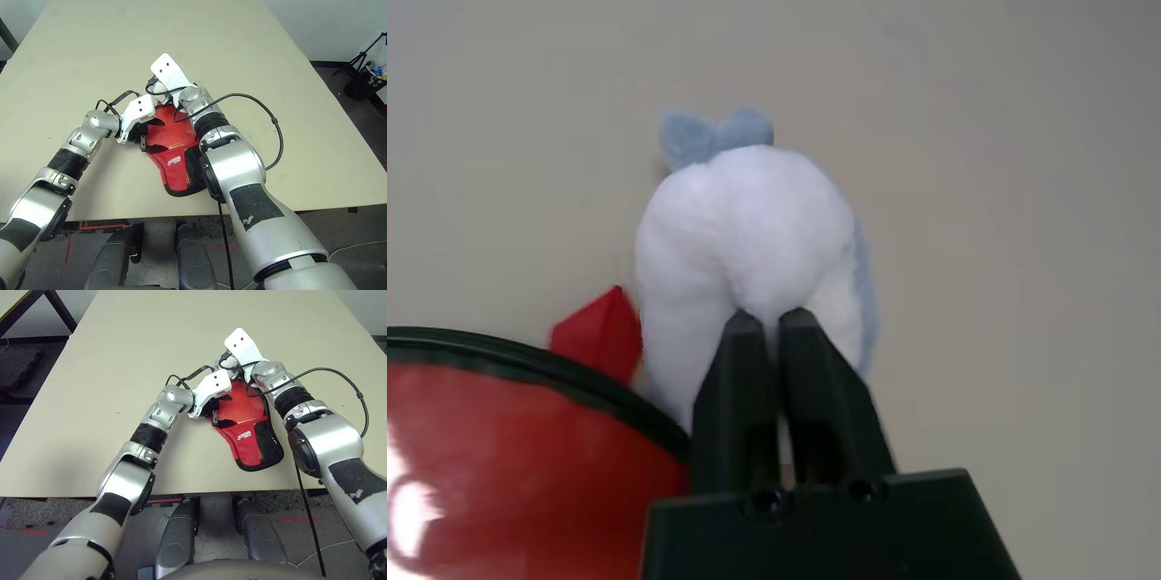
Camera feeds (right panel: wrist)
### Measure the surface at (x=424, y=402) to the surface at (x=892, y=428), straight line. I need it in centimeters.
approximately 16.3 centimeters

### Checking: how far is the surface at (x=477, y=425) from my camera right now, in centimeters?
approximately 13.0 centimeters

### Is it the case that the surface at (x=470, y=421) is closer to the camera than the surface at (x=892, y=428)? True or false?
true

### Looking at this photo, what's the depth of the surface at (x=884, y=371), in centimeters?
approximately 20.1 centimeters

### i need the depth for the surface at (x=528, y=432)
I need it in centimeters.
approximately 13.4 centimeters

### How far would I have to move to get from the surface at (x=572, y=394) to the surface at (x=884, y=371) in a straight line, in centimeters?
approximately 12.3 centimeters

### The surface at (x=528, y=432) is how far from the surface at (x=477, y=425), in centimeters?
approximately 1.3 centimeters

